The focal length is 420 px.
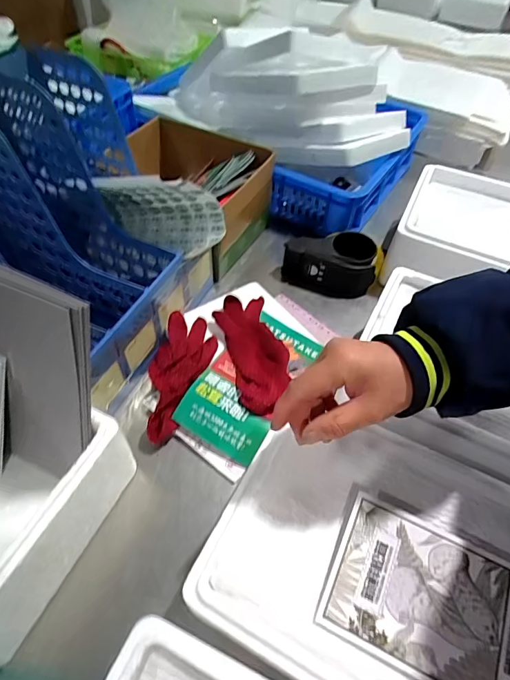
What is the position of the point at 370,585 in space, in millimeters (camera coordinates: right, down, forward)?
(97, 207, 347)

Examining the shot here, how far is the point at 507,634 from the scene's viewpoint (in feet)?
1.08

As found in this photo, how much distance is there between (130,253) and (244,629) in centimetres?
51.6

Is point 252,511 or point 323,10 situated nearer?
point 252,511

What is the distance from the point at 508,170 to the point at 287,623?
1.16 m

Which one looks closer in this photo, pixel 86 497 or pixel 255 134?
pixel 86 497

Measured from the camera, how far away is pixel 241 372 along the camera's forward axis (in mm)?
562

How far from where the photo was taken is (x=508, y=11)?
59.44 inches

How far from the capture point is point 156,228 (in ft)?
2.11

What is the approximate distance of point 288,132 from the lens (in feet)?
2.52

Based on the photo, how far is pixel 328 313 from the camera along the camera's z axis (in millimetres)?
690

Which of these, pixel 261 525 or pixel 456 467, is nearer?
pixel 261 525

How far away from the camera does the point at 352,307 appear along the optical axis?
700 mm

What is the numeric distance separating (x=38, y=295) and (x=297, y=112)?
0.57 meters

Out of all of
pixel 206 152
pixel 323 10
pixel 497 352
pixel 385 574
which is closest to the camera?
pixel 497 352

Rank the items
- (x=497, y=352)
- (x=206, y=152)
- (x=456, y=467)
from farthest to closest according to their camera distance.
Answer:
(x=206, y=152) > (x=456, y=467) > (x=497, y=352)

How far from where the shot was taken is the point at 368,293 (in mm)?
732

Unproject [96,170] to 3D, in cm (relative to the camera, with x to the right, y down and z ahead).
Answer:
(-24.1, -25.7, 63.7)

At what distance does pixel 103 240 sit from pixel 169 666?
539mm

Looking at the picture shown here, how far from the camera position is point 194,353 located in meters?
0.57

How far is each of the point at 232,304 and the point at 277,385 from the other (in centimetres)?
15.1

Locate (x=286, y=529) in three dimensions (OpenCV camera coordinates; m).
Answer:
(0.028, 0.173, 0.376)

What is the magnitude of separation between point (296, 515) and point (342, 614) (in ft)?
0.28
